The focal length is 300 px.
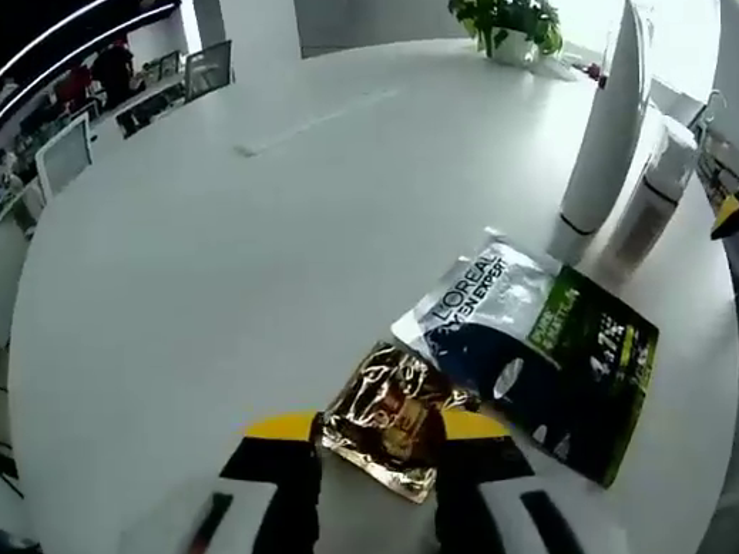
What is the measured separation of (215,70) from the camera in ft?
4.581

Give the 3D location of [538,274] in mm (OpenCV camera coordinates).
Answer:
(110, -2, 174)

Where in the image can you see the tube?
(610,118)

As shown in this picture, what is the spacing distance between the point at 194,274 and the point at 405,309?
159mm

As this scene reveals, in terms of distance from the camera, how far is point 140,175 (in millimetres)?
349

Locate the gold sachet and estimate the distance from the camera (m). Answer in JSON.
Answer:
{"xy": [389, 417], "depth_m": 0.130}

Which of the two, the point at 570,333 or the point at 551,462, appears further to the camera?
the point at 570,333

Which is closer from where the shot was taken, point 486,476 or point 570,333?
point 486,476

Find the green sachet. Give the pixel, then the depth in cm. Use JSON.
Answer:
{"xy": [531, 339], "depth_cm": 14.5}

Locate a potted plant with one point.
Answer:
[510, 6]

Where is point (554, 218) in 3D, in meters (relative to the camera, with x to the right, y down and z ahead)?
(0.153, -0.048, 0.212)

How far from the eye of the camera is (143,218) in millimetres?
264

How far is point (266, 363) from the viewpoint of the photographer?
0.154 meters

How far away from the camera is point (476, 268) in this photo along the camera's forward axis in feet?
0.598

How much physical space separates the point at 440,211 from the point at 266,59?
2.802 metres

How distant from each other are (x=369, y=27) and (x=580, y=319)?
310.6cm

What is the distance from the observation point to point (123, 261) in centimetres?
22.3

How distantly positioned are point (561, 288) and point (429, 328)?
0.093 metres

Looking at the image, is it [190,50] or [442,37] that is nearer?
[442,37]

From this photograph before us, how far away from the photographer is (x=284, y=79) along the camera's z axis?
1.961 ft

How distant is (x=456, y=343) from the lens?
0.489 feet
